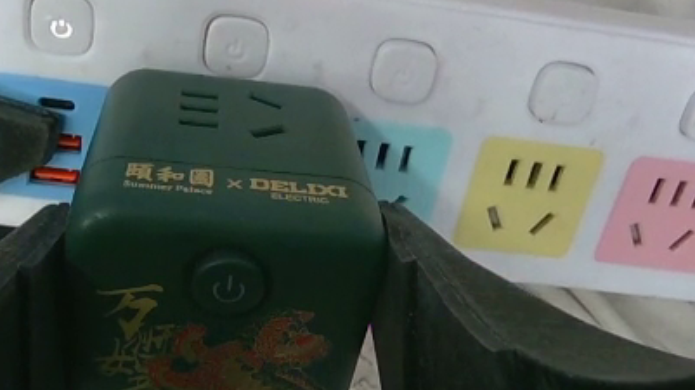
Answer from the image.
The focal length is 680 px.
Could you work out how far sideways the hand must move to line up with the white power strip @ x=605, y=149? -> right: 0.097 meters
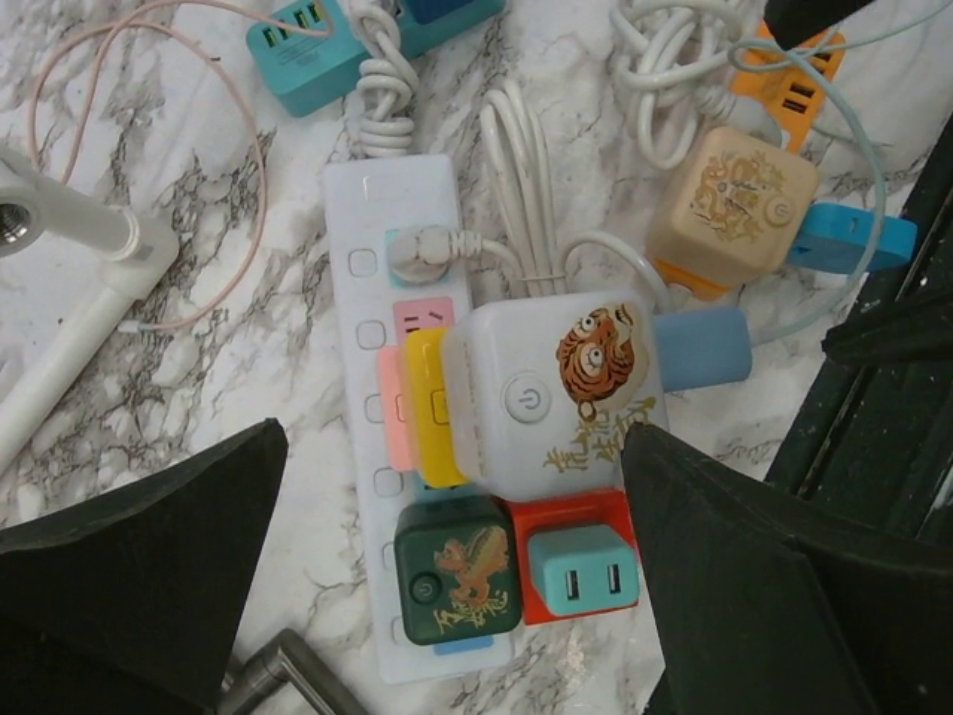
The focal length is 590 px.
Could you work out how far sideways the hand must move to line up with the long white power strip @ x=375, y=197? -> left: 0.054 meters
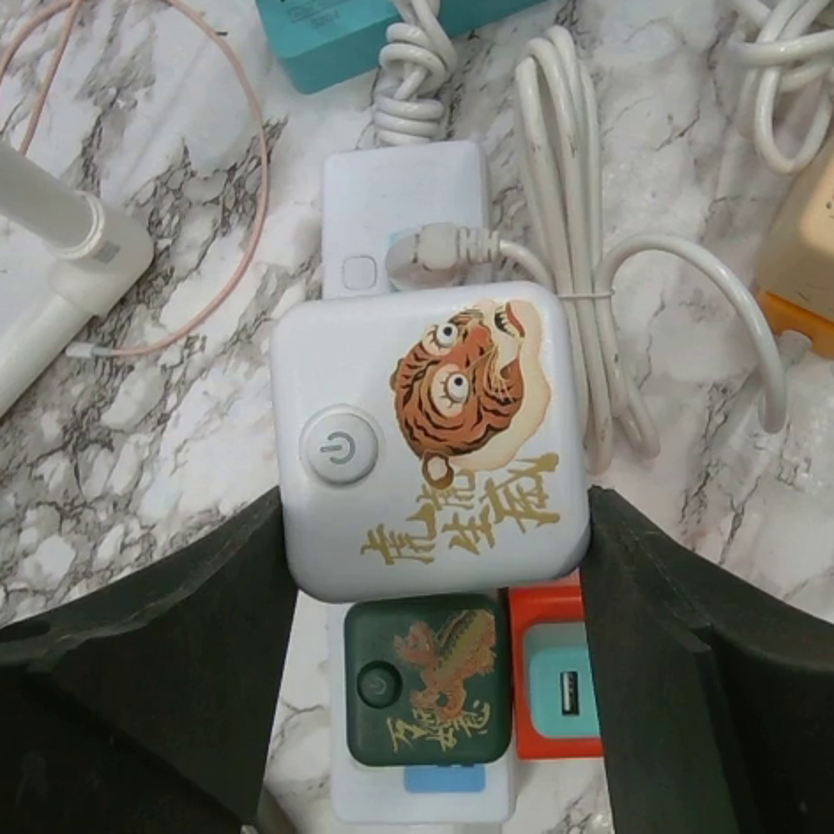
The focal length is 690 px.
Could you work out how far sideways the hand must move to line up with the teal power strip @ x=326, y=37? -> left: 0.067 meters
